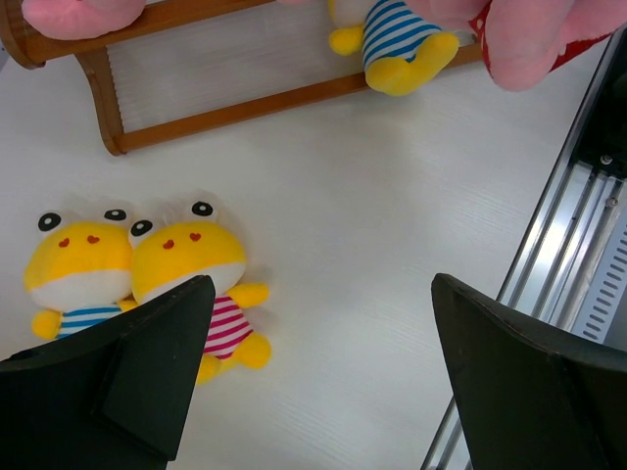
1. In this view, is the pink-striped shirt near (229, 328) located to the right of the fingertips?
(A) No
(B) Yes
A
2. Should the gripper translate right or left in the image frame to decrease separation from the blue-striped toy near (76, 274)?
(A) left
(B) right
A
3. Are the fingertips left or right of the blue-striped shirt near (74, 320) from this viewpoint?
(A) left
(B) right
B
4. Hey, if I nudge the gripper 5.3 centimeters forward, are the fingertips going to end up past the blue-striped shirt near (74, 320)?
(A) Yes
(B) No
B
